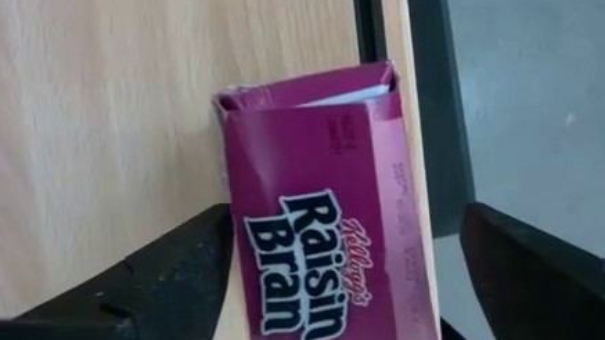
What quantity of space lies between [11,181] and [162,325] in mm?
165

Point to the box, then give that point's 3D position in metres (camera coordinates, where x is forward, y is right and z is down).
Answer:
[326, 249], at (0.089, 0.005, 0.016)

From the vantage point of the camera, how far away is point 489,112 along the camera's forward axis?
1.169 metres

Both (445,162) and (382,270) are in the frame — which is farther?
(445,162)

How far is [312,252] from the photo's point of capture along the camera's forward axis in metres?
0.089

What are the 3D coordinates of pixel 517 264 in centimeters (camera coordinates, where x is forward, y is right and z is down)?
(8.3, 4.0, 1.8)

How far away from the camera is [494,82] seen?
1.166 m

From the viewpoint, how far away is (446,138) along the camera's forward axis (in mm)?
624

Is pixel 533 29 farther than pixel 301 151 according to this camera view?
Yes

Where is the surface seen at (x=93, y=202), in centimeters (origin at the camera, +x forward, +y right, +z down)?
(20.1, -9.2, 1.4)

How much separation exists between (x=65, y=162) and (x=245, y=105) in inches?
5.66

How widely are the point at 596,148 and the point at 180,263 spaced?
1435mm

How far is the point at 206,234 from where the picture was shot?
0.286 feet

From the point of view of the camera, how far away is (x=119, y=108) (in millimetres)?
200

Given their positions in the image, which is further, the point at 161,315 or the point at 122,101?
the point at 122,101

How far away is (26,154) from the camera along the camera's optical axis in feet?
0.640

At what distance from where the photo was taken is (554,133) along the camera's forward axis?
120.7 centimetres

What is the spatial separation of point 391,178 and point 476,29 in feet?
3.948
